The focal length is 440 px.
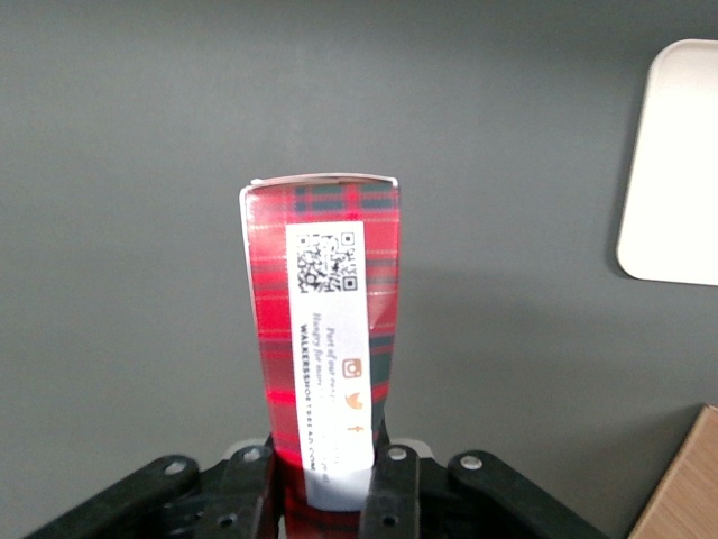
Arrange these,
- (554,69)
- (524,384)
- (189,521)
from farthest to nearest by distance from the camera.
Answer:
(524,384)
(554,69)
(189,521)

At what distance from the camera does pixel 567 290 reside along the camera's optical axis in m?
0.534

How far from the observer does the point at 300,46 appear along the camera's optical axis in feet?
1.623

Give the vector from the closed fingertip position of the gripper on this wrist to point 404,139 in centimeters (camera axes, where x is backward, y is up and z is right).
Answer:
(-34.6, 21.1, 6.2)

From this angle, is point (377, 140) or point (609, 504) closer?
point (377, 140)

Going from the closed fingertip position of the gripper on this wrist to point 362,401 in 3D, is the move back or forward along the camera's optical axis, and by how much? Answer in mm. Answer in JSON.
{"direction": "back", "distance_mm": 51}

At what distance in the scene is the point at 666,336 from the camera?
539 mm

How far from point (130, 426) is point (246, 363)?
0.193 meters

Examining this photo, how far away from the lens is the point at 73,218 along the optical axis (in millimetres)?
544

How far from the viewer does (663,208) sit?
508 millimetres

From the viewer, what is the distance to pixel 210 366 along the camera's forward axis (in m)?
0.574

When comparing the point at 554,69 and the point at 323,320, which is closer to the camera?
the point at 323,320

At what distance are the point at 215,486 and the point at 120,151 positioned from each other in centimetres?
53.2

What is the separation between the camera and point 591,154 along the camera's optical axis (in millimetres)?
503

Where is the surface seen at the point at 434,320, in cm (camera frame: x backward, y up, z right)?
(-54.8, -5.7, 9.1)

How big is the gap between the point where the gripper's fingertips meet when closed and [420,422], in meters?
0.445

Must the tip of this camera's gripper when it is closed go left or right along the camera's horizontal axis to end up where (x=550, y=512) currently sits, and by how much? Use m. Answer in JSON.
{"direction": "right", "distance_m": 0.052}

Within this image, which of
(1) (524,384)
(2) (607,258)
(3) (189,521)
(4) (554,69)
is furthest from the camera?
(1) (524,384)

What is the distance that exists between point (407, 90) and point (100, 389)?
1.824ft

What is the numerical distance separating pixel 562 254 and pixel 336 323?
0.486m

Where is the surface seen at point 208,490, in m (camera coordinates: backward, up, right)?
(-0.107, -0.053, -0.038)

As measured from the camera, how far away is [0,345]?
0.581 meters

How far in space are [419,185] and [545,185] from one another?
0.149 m

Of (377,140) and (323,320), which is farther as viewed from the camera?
(377,140)

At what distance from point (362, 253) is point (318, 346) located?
0.026 meters

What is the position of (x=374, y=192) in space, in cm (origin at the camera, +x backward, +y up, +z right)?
(-10.5, 2.0, 0.3)

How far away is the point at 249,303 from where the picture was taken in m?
0.555
